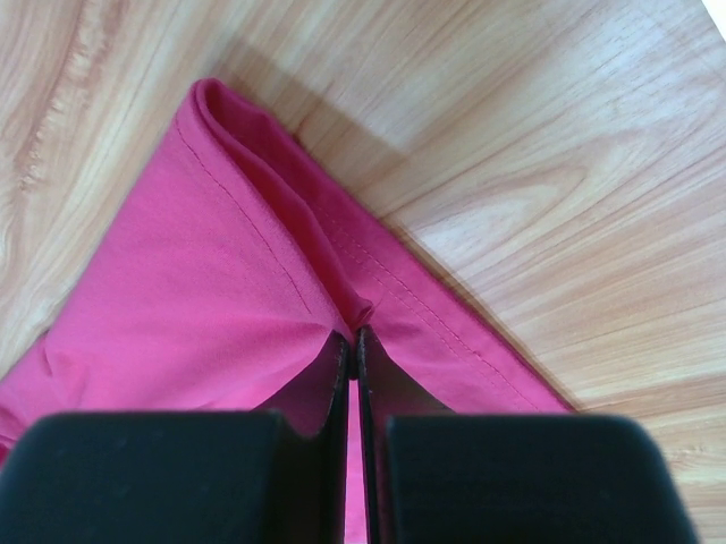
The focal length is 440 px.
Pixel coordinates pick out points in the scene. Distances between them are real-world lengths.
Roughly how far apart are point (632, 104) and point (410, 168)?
6.2cm

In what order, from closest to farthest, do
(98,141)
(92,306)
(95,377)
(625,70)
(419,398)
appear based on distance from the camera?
1. (419,398)
2. (625,70)
3. (98,141)
4. (92,306)
5. (95,377)

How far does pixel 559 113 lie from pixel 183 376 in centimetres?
23.4

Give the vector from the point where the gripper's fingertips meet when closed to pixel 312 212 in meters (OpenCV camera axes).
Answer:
(-0.015, -0.041, 0.006)

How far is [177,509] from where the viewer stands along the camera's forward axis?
0.03 meters

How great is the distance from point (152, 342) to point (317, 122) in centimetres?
17.1

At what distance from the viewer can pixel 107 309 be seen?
236 millimetres

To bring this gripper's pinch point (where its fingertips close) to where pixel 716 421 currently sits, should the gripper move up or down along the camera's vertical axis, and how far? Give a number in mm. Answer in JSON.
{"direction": "down", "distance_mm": 43}

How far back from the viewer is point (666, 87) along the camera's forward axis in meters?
0.11

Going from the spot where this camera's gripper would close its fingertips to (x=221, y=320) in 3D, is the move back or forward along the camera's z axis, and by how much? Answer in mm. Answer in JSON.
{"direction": "forward", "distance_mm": 58}

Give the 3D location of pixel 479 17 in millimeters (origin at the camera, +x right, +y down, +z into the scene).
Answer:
(30, -63, 108)

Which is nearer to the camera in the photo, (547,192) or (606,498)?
(606,498)

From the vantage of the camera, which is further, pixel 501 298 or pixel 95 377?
pixel 95 377

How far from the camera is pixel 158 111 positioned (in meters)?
0.15

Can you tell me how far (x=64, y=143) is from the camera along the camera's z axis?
172 mm

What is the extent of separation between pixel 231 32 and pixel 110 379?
9.91 inches

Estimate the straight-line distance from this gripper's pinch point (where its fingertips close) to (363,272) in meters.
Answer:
0.03

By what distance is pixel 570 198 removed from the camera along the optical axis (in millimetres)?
133

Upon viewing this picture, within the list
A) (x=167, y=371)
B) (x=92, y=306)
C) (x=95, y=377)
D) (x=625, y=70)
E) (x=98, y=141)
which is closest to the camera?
(x=625, y=70)

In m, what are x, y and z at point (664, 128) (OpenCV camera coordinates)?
(0.080, -0.037, 0.113)

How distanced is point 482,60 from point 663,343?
0.12 m

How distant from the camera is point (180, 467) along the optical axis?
0.104 ft

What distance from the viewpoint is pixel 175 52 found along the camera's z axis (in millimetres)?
135

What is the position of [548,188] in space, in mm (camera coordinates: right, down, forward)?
(58, -25, 133)

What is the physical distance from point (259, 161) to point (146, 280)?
10.1 centimetres

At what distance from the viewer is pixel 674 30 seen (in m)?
0.10
